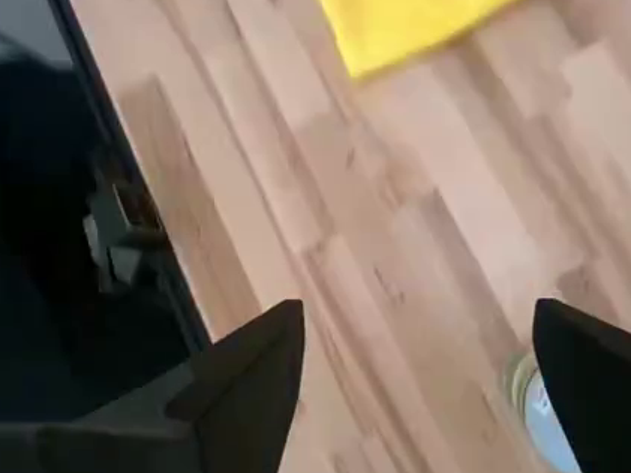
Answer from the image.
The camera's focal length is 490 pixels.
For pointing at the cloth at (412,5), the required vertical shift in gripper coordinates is up.
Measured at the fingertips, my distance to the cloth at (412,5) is 376 millimetres.
